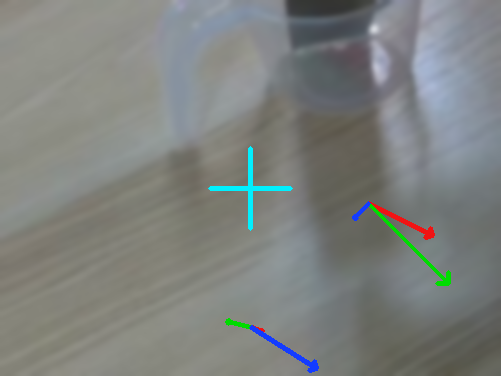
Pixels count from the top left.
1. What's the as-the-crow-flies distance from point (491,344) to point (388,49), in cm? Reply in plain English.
About 13.1 cm.
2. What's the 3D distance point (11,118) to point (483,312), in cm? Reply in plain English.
Approximately 27.1 cm.
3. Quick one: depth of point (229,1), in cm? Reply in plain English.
I'd say 31.0 cm.
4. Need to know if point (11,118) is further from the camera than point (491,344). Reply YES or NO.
YES
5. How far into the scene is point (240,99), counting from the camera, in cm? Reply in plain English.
Approximately 38.0 cm.
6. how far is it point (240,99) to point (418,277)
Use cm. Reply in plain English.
approx 13.3 cm
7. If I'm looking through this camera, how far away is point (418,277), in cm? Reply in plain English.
I'd estimate 31.3 cm.
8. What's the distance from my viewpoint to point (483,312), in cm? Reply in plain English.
About 30.1 cm from the camera.
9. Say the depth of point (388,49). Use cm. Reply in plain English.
Close to 32.0 cm.
